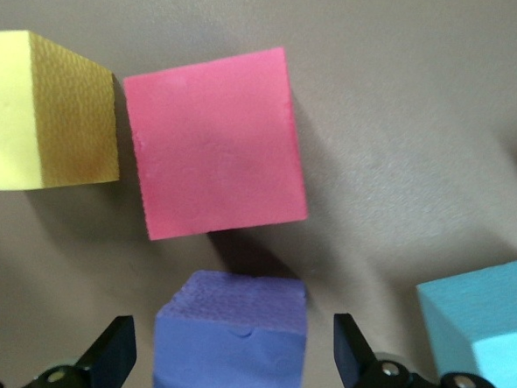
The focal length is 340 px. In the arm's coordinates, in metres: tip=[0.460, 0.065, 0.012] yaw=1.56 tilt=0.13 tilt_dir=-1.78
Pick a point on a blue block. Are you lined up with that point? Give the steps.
Blue block: pixel (479, 313)
Going straight down, the gripper lands at: (235, 319)
Gap right in the picture ≈ 0.101 m
Gap up in the picture ≈ 0.015 m
Picture right, in the arm's axes = (cos(yaw), sin(yaw)) = (cos(1.56), sin(1.56)) = (0.011, 1.000)
Picture up, in the arm's axes = (-sin(yaw), cos(yaw)) = (-1.000, 0.011)
Move = gap right × picture right + gap up × picture up = 0.101 × (0.011, 1.000) + 0.015 × (-1.000, 0.011) = (-0.014, 0.101) m
New position = tip + move = (0.460, 0.065) + (-0.014, 0.101) = (0.446, 0.166) m
Distance to move = √((-0.014)² + 0.101²) = 0.102 m
Lined up (within 0.02 m)? 0.102 ≥ 0.02, so no
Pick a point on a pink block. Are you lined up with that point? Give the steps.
Pink block: pixel (215, 142)
Going straight down, the gripper lands at: (235, 319)
Gap right in the picture ≈ 0.001 m
Gap up in the picture ≈ 0.082 m
Picture right, in the arm's axes = (cos(yaw), sin(yaw)) = (cos(1.56), sin(1.56)) = (0.011, 1.000)
Picture up, in the arm's axes = (-sin(yaw), cos(yaw)) = (-1.000, 0.011)
Move = gap right × picture right + gap up × picture up = 0.001 × (0.011, 1.000) + 0.082 × (-1.000, 0.011) = (-0.082, 0.002) m
New position = tip + move = (0.460, 0.065) + (-0.082, 0.002) = (0.378, 0.067) m
Distance to move = √((-0.082)² + 0.002²) = 0.082 m
Lined up (within 0.02 m)? 0.082 ≥ 0.02, so no
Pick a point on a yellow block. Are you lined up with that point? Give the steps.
Yellow block: pixel (46, 116)
Going straight down, the gripper lands at: (235, 319)
Gap right in the picture ≈ -0.069 m
Gap up in the picture ≈ 0.094 m
Picture right, in the arm's axes = (cos(yaw), sin(yaw)) = (cos(1.56), sin(1.56)) = (0.011, 1.000)
Picture up, in the arm's axes = (-sin(yaw), cos(yaw)) = (-1.000, 0.011)
Move = gap right × picture right + gap up × picture up = -0.069 × (0.011, 1.000) + 0.094 × (-1.000, 0.011) = (-0.095, -0.068) m
New position = tip + move = (0.460, 0.065) + (-0.095, -0.068) = (0.365, -0.003) m
Distance to move = √((-0.095)² + (-0.068)²) = 0.117 m
Lined up (within 0.02 m)? 0.117 ≥ 0.02, so no
